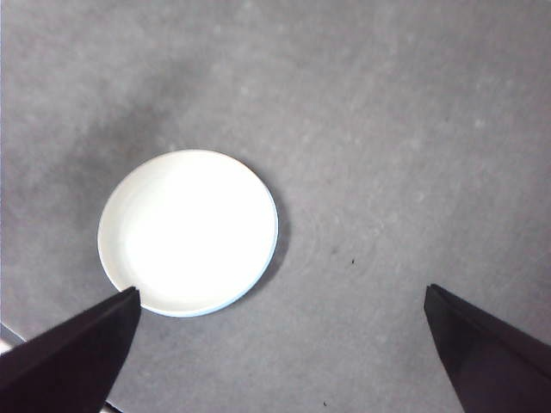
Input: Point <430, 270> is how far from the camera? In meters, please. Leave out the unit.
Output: 0.440
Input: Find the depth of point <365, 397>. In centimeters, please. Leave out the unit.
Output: 39.1
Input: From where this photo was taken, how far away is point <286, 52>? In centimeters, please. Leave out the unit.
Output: 60.4
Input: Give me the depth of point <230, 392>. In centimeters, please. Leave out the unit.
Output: 40.3
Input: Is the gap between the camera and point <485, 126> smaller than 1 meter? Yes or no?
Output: yes
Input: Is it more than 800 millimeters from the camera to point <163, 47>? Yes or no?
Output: no
